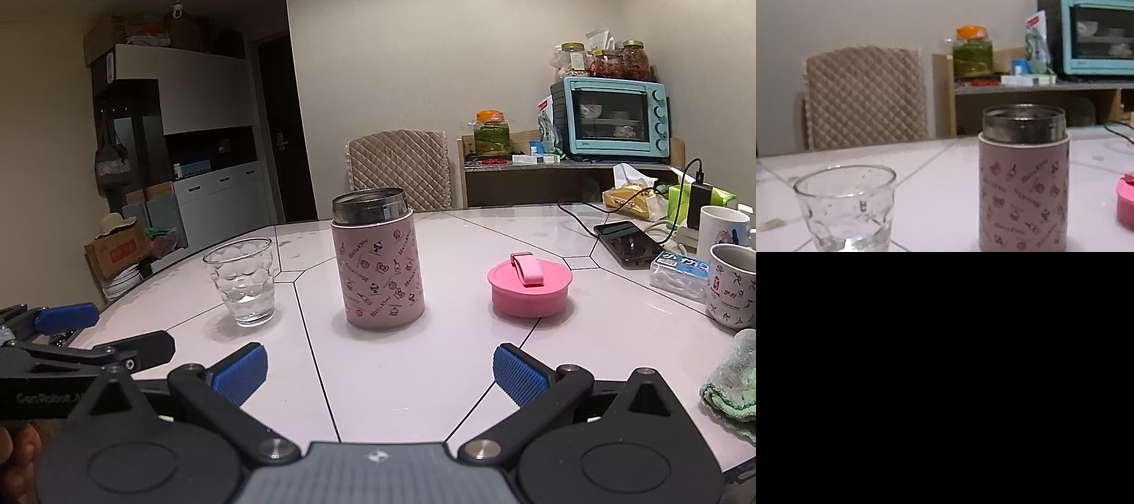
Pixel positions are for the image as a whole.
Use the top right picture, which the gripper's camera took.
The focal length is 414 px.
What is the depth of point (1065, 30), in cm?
124.6
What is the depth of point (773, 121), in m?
1.545
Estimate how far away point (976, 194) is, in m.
0.533
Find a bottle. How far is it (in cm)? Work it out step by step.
Location: (1023, 186)
Edge pixels: (978, 183), (1068, 183)
Size in the image = 1068 − 978 = 90 px
True size ≈ 8.0 cm
Distance from the camera = focal length × true size / size in the image = 414 × 8.0 / 90 = 36.8 cm
